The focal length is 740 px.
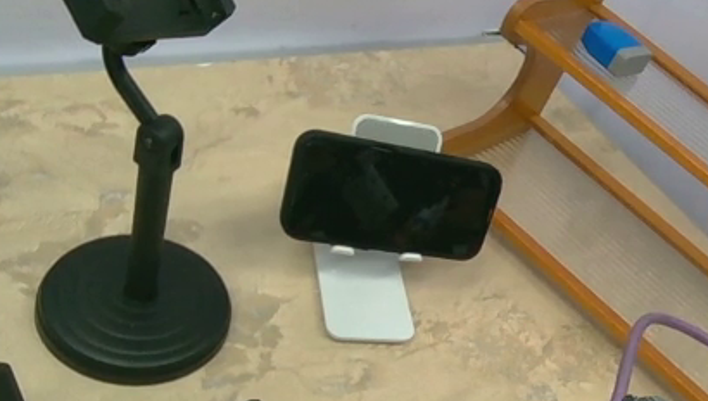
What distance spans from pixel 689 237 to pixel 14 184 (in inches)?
24.43

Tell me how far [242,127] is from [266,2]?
0.495 feet

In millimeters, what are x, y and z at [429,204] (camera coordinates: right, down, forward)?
(54, 3, 527)

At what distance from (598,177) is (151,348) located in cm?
48.2

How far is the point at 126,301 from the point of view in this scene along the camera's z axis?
19.01 inches

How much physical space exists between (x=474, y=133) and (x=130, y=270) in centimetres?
35.7

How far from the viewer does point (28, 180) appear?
56.0 cm

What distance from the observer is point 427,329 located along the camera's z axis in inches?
21.85

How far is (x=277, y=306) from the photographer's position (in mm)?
534

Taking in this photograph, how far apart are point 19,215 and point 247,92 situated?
23.8 cm

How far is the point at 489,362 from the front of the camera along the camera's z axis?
545mm

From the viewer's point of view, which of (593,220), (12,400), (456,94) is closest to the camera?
(12,400)

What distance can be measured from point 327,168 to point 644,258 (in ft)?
1.186

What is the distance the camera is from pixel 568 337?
58.6 centimetres

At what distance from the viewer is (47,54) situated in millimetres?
668

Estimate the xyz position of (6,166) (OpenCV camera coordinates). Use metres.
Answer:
(-0.233, -0.020, 0.565)

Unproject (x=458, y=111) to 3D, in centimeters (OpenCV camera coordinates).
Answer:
(11.3, -9.3, 79.3)

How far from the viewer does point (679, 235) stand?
70.8cm

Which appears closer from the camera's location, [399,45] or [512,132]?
[512,132]

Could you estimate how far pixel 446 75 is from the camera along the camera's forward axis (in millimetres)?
839

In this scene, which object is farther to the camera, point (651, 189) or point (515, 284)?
point (651, 189)

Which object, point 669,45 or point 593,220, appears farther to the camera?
point 669,45

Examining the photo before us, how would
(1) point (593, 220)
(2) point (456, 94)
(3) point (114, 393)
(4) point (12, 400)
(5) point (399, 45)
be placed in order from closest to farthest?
(4) point (12, 400) < (3) point (114, 393) < (1) point (593, 220) < (2) point (456, 94) < (5) point (399, 45)
